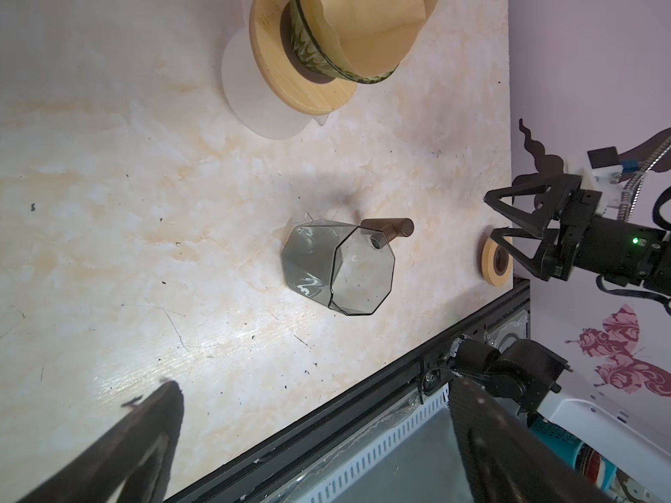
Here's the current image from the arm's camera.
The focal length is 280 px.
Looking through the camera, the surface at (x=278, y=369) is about 33.5 cm away.
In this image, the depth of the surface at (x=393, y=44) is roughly 19.4 cm.
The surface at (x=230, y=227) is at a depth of 28.6 cm.
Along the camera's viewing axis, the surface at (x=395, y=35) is 19.8 cm out.
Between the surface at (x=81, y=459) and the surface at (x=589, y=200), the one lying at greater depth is the surface at (x=589, y=200).
